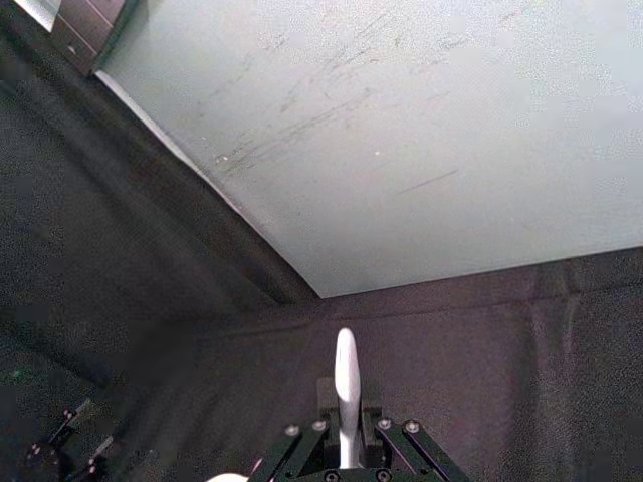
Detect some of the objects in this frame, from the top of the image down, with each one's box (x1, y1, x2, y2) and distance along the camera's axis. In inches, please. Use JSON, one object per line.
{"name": "black curtain", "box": [0, 0, 316, 385], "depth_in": 33.6}
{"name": "black curtain", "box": [104, 249, 643, 482], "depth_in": 11.3}

